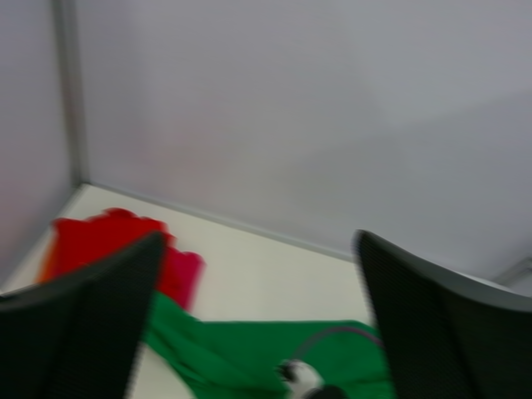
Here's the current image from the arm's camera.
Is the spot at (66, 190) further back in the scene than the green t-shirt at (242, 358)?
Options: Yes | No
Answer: Yes
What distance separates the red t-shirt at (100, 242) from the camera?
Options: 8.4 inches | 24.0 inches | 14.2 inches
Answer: 24.0 inches
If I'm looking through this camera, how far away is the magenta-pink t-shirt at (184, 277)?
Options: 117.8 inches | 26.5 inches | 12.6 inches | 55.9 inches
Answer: 26.5 inches
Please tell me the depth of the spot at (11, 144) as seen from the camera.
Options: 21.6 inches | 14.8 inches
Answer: 21.6 inches
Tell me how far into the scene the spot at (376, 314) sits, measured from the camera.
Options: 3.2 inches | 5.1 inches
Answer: 5.1 inches
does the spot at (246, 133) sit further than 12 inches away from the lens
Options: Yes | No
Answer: Yes
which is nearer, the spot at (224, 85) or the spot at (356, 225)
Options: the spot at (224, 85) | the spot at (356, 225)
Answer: the spot at (224, 85)
